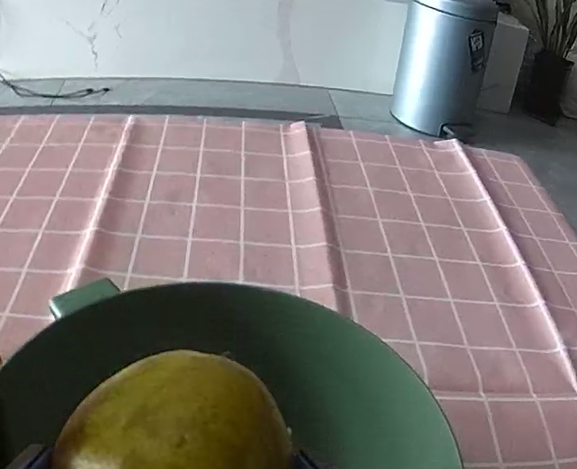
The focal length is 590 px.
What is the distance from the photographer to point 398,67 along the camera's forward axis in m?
1.77

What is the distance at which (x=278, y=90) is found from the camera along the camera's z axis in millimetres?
1758

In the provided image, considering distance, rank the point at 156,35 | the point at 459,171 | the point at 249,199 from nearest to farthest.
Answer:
the point at 249,199 → the point at 459,171 → the point at 156,35

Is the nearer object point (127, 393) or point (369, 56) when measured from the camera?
point (127, 393)

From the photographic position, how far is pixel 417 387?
23.8 centimetres

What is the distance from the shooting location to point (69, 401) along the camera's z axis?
0.25 metres

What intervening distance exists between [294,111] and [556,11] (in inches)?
39.73

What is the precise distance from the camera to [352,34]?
1711mm

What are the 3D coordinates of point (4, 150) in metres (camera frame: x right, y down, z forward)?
(-0.268, -0.088, 0.522)

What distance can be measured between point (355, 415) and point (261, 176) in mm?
301

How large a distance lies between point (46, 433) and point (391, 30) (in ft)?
5.51

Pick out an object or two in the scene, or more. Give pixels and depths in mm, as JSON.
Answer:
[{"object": "green bowl", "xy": [383, 384], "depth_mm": 248}, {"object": "pink checked tablecloth", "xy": [343, 225], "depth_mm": 478}]

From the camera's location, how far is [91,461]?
0.11 metres

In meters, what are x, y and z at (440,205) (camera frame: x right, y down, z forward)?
(0.138, -0.029, 0.527)

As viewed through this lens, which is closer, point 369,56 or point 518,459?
point 518,459

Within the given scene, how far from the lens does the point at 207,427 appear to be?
11.1 cm

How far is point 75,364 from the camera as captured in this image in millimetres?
254

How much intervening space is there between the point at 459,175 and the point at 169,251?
12.06 inches
